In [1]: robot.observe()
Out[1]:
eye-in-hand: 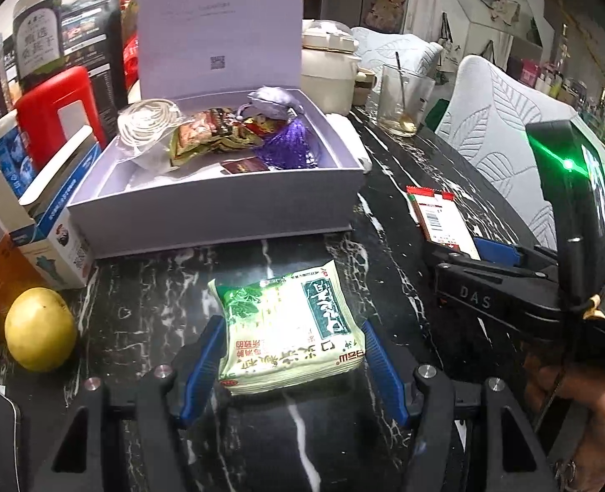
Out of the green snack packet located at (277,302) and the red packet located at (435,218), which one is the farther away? The red packet.
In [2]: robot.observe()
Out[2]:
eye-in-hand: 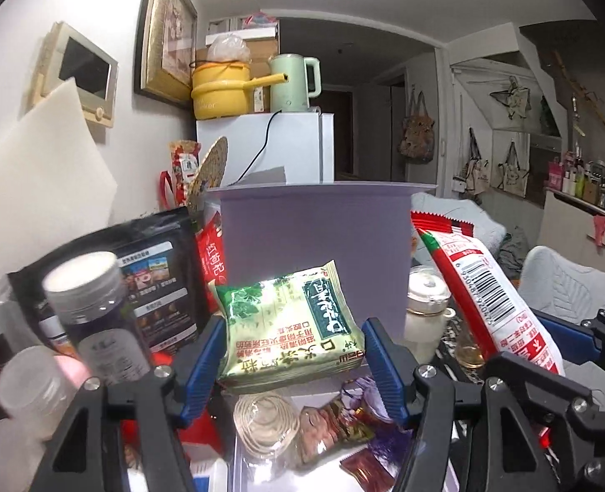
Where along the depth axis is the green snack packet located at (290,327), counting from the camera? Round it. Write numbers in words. Eleven centimetres.
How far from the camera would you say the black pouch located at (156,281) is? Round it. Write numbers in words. Twenty-four centimetres.
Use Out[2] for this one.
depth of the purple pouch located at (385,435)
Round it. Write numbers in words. Twenty-three centimetres.
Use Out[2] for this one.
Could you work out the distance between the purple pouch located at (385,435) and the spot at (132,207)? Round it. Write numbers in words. Sixty-seven centimetres.
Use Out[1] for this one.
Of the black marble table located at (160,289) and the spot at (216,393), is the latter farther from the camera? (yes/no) No.
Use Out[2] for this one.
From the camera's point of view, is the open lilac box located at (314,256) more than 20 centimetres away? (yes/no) Yes.
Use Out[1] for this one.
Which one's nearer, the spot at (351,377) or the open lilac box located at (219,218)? The spot at (351,377).
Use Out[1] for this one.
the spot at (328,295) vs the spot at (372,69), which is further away The spot at (372,69).
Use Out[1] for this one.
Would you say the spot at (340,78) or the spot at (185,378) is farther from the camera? The spot at (340,78).
